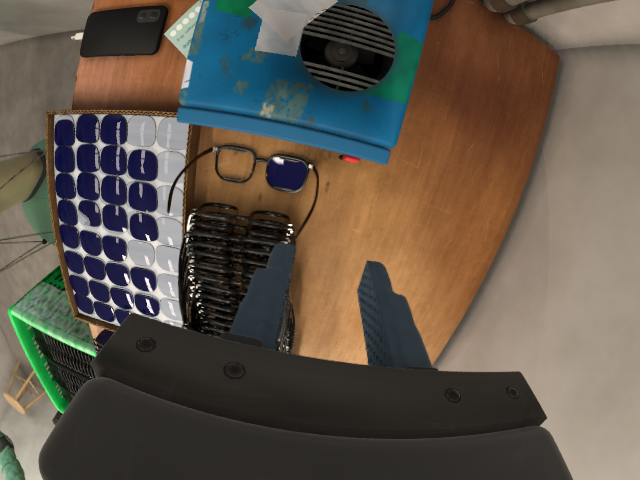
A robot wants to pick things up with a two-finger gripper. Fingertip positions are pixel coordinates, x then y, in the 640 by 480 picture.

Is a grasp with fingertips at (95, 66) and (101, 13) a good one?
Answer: No

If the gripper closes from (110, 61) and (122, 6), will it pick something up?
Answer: Yes

